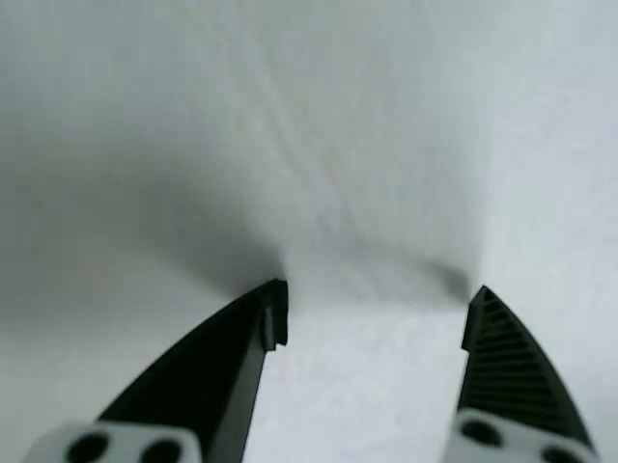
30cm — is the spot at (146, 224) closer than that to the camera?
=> Yep
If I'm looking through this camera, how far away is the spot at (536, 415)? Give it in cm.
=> Around 8.0cm
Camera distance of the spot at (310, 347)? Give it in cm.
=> Around 15.7cm
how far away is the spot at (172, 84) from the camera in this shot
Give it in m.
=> Around 0.125m
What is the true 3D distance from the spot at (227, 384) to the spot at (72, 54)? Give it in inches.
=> Around 3.8in
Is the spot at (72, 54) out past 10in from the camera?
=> Nope
